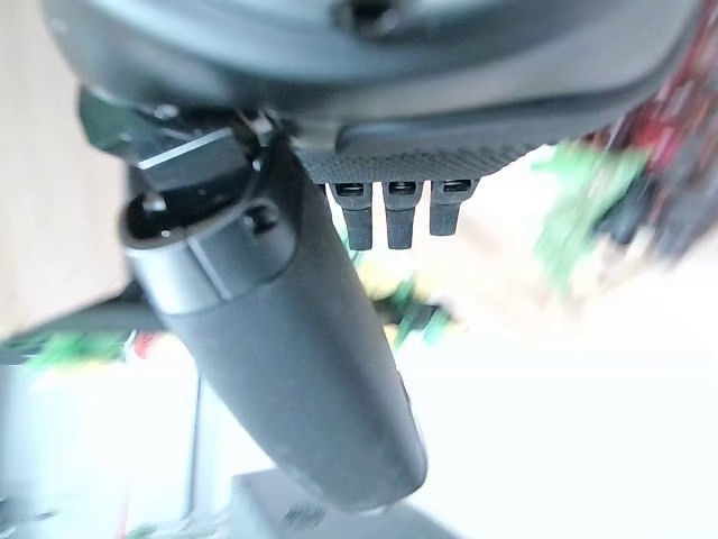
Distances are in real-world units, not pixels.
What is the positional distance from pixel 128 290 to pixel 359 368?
18.2cm

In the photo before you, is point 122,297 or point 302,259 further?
point 122,297

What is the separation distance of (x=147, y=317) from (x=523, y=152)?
210 millimetres

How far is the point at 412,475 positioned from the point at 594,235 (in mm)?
273

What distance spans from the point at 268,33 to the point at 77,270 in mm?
218

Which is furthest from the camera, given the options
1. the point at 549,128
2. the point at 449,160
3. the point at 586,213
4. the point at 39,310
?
the point at 586,213

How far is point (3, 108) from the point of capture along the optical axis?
191 mm

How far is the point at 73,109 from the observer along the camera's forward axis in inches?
7.07

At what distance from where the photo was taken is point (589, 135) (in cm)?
25.9

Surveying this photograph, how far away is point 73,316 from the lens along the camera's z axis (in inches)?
8.03

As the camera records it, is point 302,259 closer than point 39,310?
Yes

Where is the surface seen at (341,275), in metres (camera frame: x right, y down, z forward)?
(-0.003, -0.001, 0.071)

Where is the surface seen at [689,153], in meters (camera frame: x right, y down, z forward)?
(0.201, -0.075, 0.202)

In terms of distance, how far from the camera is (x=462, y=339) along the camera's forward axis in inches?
11.58

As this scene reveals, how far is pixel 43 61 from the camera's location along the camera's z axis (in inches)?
6.80

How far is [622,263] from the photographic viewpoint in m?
0.272

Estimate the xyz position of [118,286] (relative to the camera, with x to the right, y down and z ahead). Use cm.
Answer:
(-14.0, 0.5, 19.8)

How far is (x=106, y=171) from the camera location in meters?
0.191

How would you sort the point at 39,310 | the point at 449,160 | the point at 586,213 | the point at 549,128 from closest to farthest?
the point at 549,128 → the point at 449,160 → the point at 39,310 → the point at 586,213

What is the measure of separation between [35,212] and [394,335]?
0.817 feet

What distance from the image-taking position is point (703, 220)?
0.207 metres

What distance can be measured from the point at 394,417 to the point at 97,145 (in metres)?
0.083
